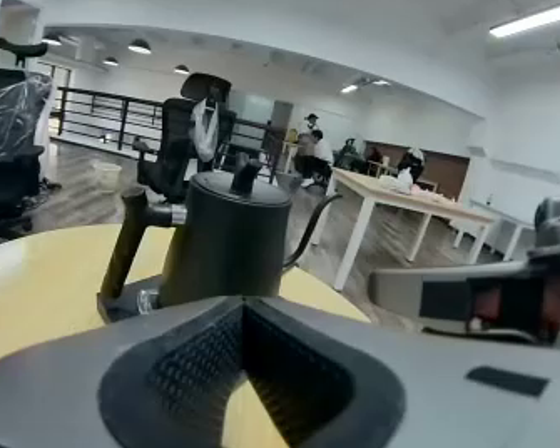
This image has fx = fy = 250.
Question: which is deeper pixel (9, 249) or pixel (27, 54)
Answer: Pixel (27, 54)

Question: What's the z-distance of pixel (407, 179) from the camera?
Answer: 1.84 m

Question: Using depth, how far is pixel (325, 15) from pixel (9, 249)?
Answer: 4.14 m

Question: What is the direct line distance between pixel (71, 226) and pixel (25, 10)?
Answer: 4.47 m

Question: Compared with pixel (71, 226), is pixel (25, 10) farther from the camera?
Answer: Yes

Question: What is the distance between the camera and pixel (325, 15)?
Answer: 2.87 m

